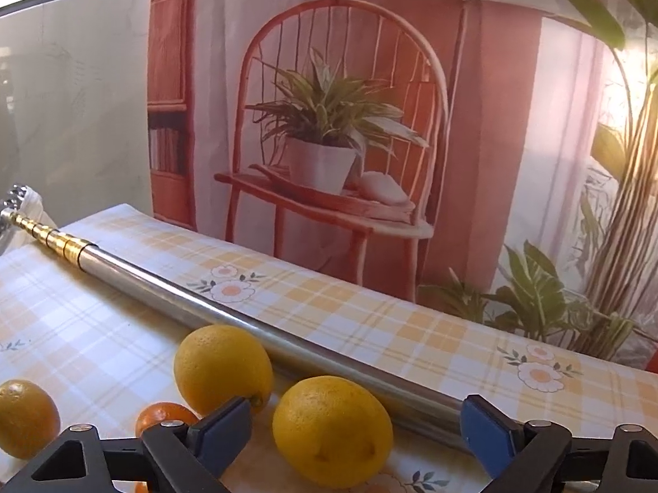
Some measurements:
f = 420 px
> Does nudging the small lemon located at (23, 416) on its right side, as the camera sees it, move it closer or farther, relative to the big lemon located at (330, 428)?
farther
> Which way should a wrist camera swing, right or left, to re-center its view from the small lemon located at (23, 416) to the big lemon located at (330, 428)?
right
